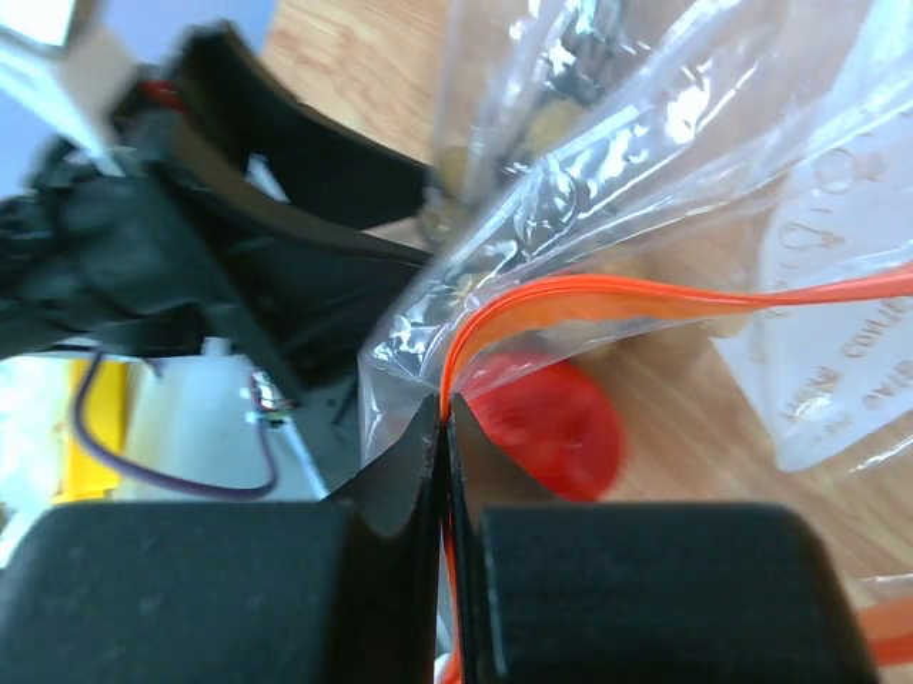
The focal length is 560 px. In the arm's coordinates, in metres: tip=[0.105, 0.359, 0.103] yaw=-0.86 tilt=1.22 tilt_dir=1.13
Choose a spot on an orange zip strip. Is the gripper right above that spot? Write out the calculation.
Orange zip strip: pixel (892, 619)
Spot straight below the gripper: (571, 417)
Offset right in the picture ≈ 0.074 m
Offset up in the picture ≈ -0.056 m
Picture right, in the arm's axes = (cos(yaw), sin(yaw)) = (cos(-0.86), sin(-0.86)) = (0.652, -0.758)
Picture up, in the arm's axes = (-sin(yaw), cos(yaw)) = (0.758, 0.652)
Move = offset right × picture right + offset up × picture up = 0.074 × (0.652, -0.758) + (-0.056) × (0.758, 0.652) = (0.006, -0.093) m
New position = tip + move = (0.105, 0.359) + (0.006, -0.093) = (0.111, 0.266) m
Distance to move = √(0.006² + (-0.093)²) = 0.093 m
Lined up (within 0.02 m)? 0.093 ≥ 0.02, so no
